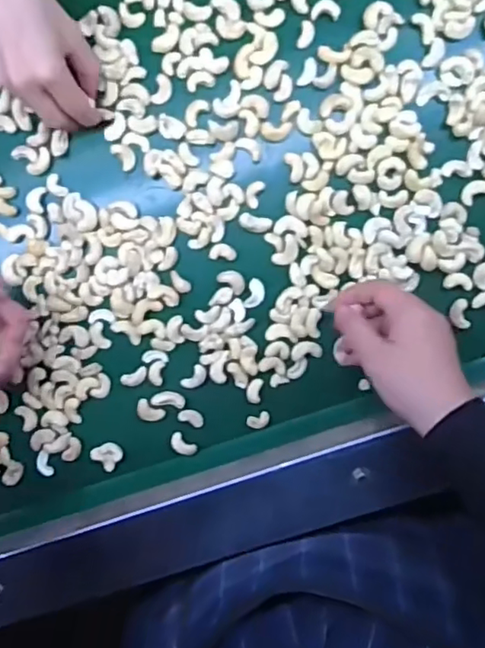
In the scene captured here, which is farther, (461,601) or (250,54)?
(250,54)

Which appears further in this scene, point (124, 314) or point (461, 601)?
point (124, 314)

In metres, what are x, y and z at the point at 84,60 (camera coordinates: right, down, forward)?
(-0.121, -0.200, 0.457)

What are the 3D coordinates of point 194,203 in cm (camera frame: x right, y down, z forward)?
(-3.9, -9.9, 49.2)

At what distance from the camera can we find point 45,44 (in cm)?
41.4

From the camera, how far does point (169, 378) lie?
513 millimetres

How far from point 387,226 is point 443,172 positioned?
0.060 meters

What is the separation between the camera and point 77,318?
0.507 meters

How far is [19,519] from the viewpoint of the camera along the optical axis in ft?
1.749

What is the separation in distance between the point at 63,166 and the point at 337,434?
12.60 inches

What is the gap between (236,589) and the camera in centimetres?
43.4

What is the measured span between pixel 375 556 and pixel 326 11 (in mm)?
419

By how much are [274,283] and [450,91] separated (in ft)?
0.676

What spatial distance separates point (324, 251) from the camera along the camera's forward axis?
49.6 centimetres

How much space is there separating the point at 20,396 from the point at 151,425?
0.376ft

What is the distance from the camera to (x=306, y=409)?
1.687ft

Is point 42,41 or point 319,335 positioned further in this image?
point 319,335

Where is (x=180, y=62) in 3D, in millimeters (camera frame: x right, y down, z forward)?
(-50, -210, 483)

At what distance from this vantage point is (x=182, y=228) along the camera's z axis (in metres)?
0.497

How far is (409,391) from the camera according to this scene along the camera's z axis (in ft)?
1.356

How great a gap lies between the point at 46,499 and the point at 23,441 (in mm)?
57
